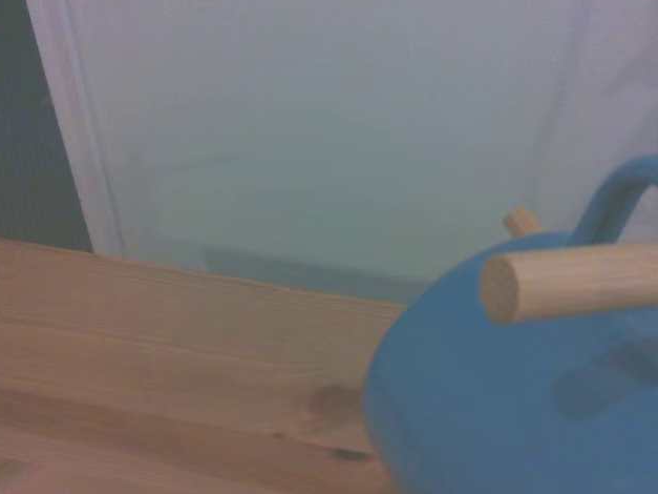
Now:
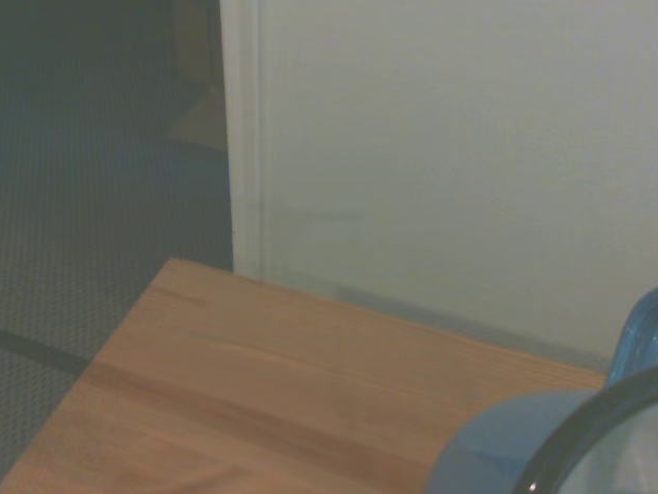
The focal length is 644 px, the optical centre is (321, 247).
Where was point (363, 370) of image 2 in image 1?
[168, 335]
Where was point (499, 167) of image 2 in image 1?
[339, 106]
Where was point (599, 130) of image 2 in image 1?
[431, 58]
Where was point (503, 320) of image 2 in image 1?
[372, 265]
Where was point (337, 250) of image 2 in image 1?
[194, 209]
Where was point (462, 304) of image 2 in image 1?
[330, 253]
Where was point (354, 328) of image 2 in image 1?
[163, 291]
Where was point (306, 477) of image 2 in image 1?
[89, 461]
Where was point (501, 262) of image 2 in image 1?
[359, 206]
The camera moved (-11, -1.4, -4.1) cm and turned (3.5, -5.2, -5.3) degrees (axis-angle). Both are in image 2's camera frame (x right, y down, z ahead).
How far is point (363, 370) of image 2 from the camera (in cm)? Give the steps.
Match in image 1: (168, 335)
Lens distortion: small
Without the rotation = (168, 335) rotated by (-3.5, 5.2, 5.3) degrees = (218, 362)
Disparity in x = 218 − 363 = -145 px
Pixels from centre = 218 − 321 = -103 px
Depth = (focal length × move right − pixels from centre × move ahead) / disparity = (644 × (-11) − (-103) × (-4.1)) / (-145) = (-7084 − 422.3) / (-145) = -7506.3 / (-145) = 51.8 cm
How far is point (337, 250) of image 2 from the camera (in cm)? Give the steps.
Match in image 1: (194, 209)
Lens distortion: small
Without the rotation = (194, 209) rotated by (-3.5, 5.2, 5.3) degrees = (256, 240)
Disparity in x = 256 − 337 = -81 px
Pixels from centre = 256 − 321 = -65 px
Depth = (focal length × move right − pixels from centre × move ahead) / disparity = (644 × (-11) − (-65) × (-4.1)) / (-81) = (-7084 − 266.5) / (-81) = -7350.5 / (-81) = 90.7 cm
